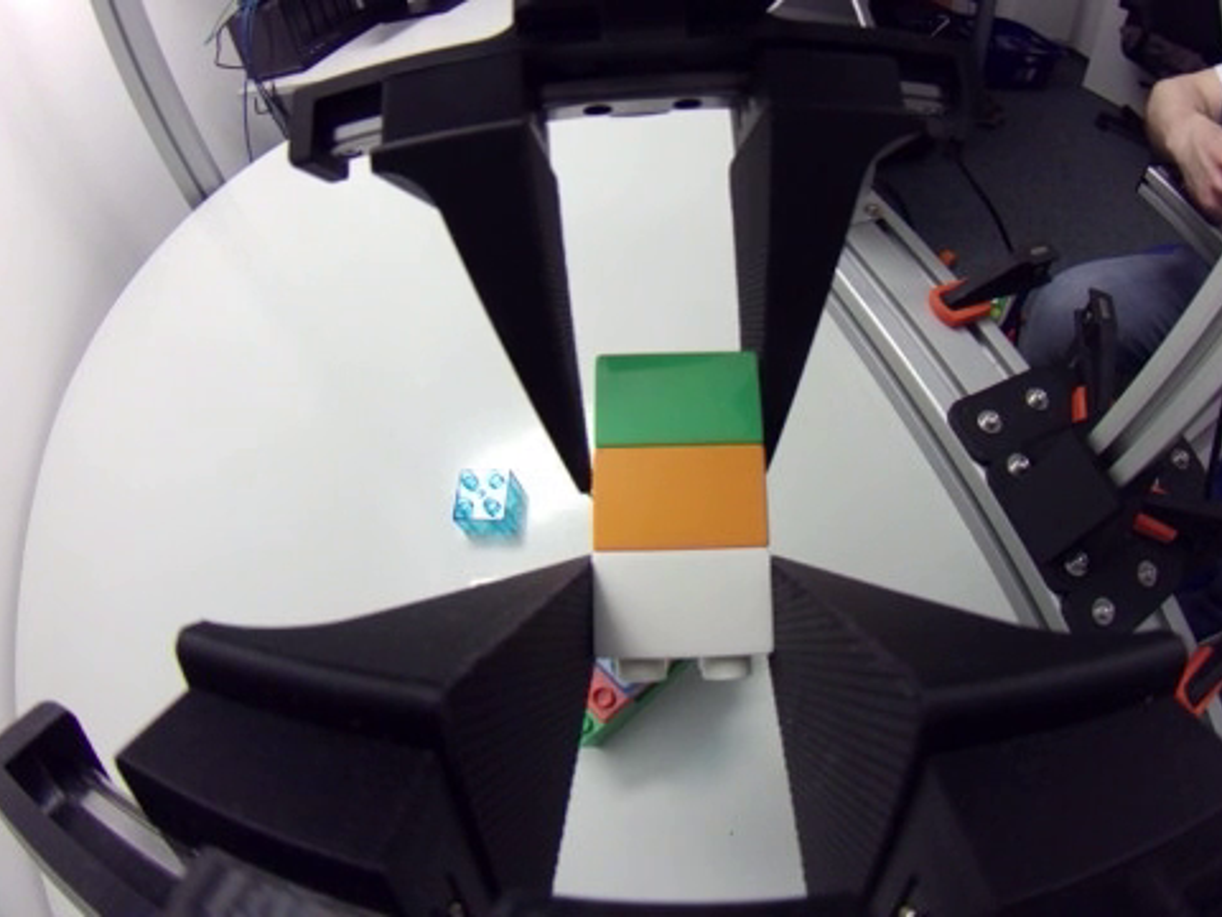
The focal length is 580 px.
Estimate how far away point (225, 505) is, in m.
0.327
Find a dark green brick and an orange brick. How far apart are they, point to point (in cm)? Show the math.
Dark green brick: at (681, 398), depth ~ 10.8 cm
Orange brick: at (681, 495), depth ~ 10.2 cm
Offset in the image plane ~ 1.7 cm
Depth offset = 10.8 - 10.2 = 0.6 cm
Straight-line distance = sqrt(offset in the image plane**2 + depth offset**2) = sqrt(1.7**2 + 0.6**2) = 1.8 cm
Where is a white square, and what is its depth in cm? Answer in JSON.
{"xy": [681, 599], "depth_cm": 9.6}
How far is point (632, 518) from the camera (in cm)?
10.1
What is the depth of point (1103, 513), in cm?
20.0
